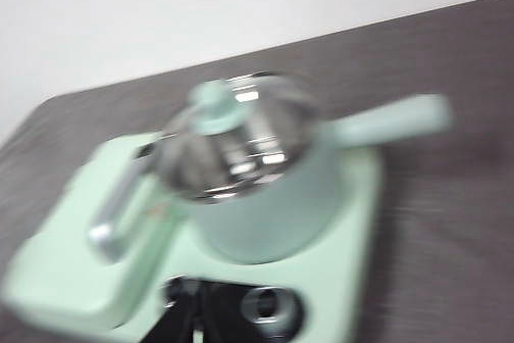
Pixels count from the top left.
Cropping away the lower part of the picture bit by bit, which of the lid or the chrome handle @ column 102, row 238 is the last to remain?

the lid

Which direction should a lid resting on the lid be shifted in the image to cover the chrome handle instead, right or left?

left

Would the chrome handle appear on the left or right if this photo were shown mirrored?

right

